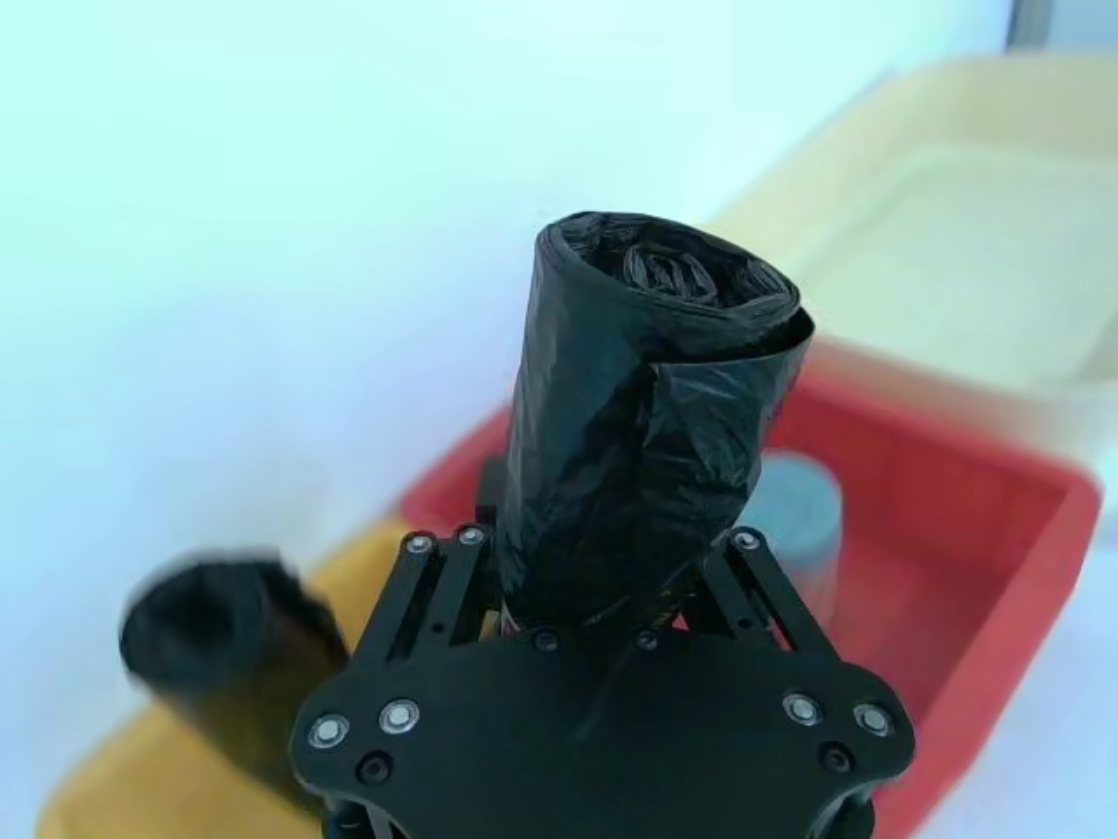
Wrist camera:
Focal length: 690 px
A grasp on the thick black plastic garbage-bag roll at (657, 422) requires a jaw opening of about 4.1cm.
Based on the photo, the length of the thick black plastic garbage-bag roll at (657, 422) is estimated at 7.3cm.
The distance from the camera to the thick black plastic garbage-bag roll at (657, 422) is 10.3cm.
